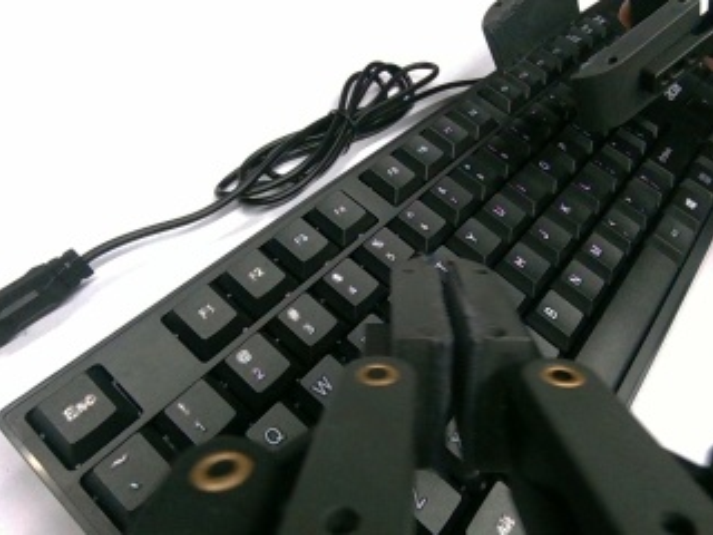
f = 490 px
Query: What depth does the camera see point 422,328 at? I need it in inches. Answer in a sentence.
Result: In this image, the depth of point 422,328 is roughly 2.9 in.
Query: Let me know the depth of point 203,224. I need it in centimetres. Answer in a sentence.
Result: Point 203,224 sits 18.8 cm from the camera.
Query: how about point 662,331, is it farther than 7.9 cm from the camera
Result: yes
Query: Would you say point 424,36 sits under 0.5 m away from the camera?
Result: yes
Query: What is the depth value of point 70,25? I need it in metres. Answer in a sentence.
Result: Point 70,25 has a depth from the camera of 0.248 m.
